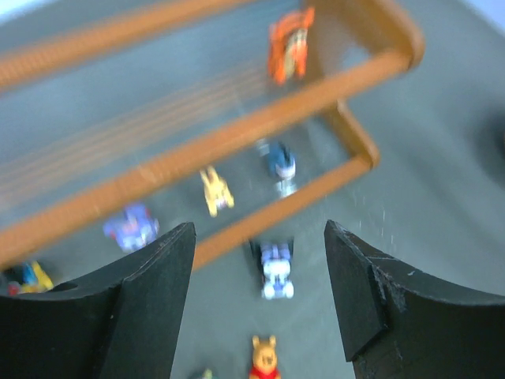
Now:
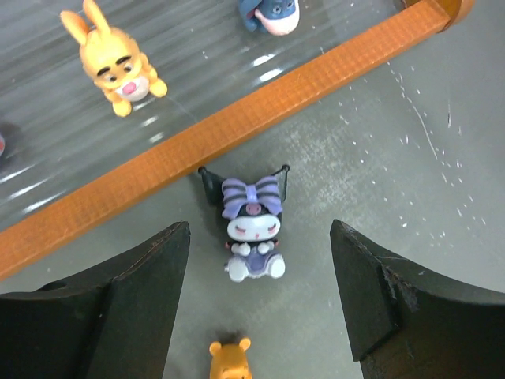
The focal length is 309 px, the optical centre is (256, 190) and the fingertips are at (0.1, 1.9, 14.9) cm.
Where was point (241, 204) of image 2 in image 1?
[269, 253]
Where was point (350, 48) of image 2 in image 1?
[323, 182]
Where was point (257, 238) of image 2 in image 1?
[278, 272]
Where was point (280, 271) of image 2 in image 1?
[291, 293]
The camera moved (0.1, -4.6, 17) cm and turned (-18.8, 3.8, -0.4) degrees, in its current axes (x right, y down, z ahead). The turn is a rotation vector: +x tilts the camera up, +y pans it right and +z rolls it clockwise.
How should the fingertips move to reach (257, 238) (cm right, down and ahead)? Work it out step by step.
In image 1: (278, 272)
Lens distortion: small
Corrected for the turn = (278, 272) rotated by (18.8, -3.8, 0.4) degrees = (257, 169)
Disparity in y = 169 − 238 = -69 px
Pixels from centre = 169 − 190 = -21 px
Depth = (focal length × move down − pixels from centre × move ahead) ÷ disparity = (309 × (-4.6) − (-21) × 17) ÷ (-69) = (-1421.4 − (-357)) ÷ (-69) = -1064.4 ÷ (-69) = 15.4 cm
Right of the camera = (x − centre x) × depth ÷ focal length = (257 − 256) × 15.4 ÷ 309 = 0.0 cm
Down from the camera = (y − centre y) × depth ÷ focal length = (238 − 190) × 15.4 ÷ 309 = 2.4 cm
From the fingertips = (right, down, depth) − fingertips = (0.0, 2.4, 15.4) − (0.1, 1.9, 14.9) = (-0.1, 0.5, 0.5) cm
Between the fingers? yes
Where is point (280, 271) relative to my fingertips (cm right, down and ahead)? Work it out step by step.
In image 1: (291, 293)
Lens distortion: small
Corrected for the turn = (291, 293) rotated by (18.8, -3.8, 0.4) degrees = (269, 188)
Disparity in y = 188 − 271 = -83 px
Pixels from centre = 188 − 190 = -2 px
Depth = (focal length × move down − pixels from centre × move ahead) ÷ disparity = (309 × (-4.6) − (-2) × 17) ÷ (-83) = (-1421.4 − (-34)) ÷ (-83) = -1387.4 ÷ (-83) = 16.7 cm
Right of the camera = (x − centre x) × depth ÷ focal length = (280 − 256) × 16.7 ÷ 309 = 1.3 cm
Down from the camera = (y − centre y) × depth ÷ focal length = (271 − 190) × 16.7 ÷ 309 = 4.4 cm
From the fingertips = (right, down, depth) − fingertips = (1.3, 4.4, 16.7) − (0.1, 1.9, 14.9) = (1.2, 2.5, 1.8) cm
Between the fingers? no
